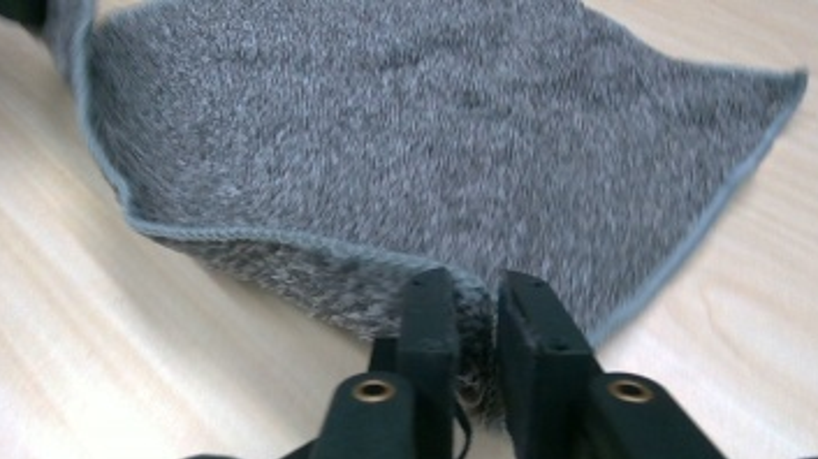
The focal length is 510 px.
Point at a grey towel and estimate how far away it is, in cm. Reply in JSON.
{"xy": [344, 144], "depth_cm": 22.2}
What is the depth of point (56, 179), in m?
0.216
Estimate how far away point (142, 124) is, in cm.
22.7
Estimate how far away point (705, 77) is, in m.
0.251
